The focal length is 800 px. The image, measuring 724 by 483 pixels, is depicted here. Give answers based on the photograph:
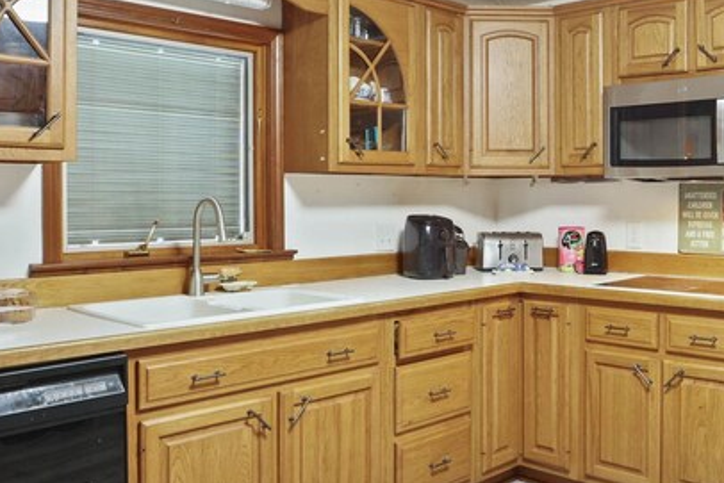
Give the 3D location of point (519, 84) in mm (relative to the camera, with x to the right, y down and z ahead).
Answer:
(728, -723, 3649)

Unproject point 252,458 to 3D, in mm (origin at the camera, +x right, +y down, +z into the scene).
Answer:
(-334, 663, 2524)

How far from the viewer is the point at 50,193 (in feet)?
8.79

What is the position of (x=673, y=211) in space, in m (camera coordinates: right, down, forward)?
(1.41, -0.14, 3.59)

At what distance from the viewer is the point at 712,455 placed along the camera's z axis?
2.94 m

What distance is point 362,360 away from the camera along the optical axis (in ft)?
9.28

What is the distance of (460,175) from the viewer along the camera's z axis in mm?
3637

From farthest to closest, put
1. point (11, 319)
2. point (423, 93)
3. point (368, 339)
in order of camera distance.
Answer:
point (423, 93)
point (368, 339)
point (11, 319)

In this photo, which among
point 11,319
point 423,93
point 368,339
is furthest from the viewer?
point 423,93

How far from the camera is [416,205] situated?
3907mm

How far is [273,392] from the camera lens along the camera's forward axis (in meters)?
2.57

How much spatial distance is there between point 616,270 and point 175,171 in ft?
6.80

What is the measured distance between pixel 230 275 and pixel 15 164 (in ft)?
2.80

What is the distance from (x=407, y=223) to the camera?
3.63 meters

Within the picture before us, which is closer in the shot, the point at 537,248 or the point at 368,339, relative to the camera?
the point at 368,339

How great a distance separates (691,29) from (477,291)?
1385 mm

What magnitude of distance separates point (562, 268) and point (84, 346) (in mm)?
2401

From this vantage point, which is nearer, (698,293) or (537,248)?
(698,293)

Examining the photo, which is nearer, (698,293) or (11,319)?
(11,319)

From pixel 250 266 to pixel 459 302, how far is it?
0.83 m

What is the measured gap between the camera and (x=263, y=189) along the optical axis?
331cm

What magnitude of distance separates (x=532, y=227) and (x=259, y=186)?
1.55m

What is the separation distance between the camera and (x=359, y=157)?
3188 millimetres
